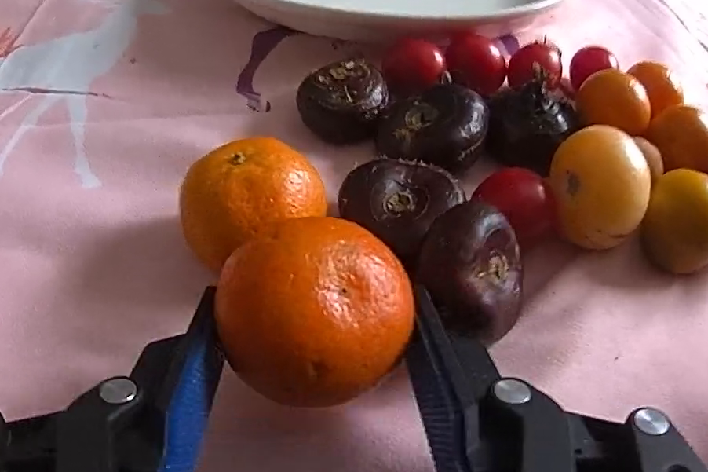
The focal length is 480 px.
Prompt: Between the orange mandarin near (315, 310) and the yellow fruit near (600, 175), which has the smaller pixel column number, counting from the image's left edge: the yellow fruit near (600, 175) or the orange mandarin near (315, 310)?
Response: the orange mandarin

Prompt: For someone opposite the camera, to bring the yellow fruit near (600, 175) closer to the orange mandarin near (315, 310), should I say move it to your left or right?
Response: right

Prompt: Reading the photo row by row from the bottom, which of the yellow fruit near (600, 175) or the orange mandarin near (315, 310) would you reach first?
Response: the orange mandarin

